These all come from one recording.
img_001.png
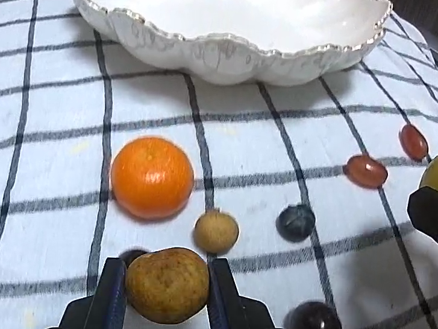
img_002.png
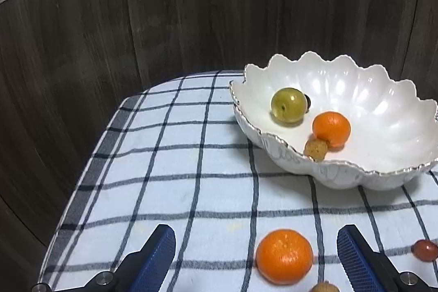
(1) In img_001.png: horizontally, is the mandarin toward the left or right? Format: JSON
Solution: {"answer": "left"}
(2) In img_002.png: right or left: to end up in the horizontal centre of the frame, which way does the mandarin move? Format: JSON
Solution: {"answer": "left"}
